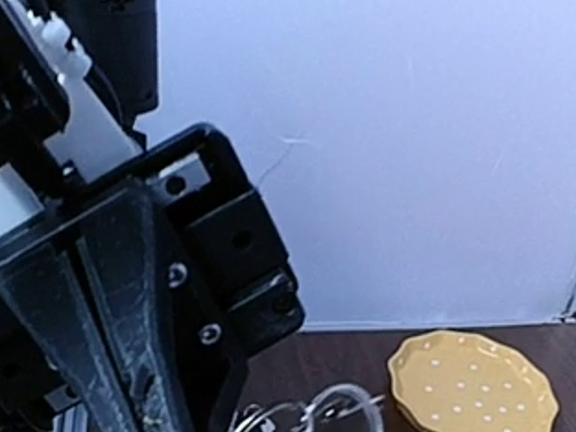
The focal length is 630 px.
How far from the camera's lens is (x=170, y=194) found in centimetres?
17.8

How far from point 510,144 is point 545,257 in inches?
7.64

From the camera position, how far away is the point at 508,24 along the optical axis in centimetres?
69.8

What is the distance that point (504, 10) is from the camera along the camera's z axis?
68.9 centimetres

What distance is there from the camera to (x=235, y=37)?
64.3cm

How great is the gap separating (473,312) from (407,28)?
0.417 metres

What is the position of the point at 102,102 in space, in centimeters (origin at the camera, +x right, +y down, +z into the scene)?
(-5.5, -3.4, 18.0)

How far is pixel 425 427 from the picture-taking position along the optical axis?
0.587m

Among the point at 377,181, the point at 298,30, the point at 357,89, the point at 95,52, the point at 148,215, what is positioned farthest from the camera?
the point at 377,181

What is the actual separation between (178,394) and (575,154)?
0.798 metres

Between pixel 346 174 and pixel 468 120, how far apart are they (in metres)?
0.166

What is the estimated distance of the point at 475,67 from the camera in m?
0.712

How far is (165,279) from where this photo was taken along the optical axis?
14.4 centimetres

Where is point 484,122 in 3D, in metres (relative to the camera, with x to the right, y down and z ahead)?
(0.244, -0.115, 0.747)

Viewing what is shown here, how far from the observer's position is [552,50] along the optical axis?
2.372 feet

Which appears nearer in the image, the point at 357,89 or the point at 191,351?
the point at 191,351

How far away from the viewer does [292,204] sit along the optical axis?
74.1 cm

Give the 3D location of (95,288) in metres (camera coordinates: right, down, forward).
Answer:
(-0.044, 0.017, 0.139)

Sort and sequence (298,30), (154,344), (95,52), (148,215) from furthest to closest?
(298,30) → (95,52) → (148,215) → (154,344)

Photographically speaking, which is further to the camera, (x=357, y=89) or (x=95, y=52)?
(x=357, y=89)

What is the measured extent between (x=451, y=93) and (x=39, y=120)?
2.124ft

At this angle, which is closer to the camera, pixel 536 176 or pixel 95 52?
pixel 95 52

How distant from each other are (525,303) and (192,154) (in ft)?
2.680
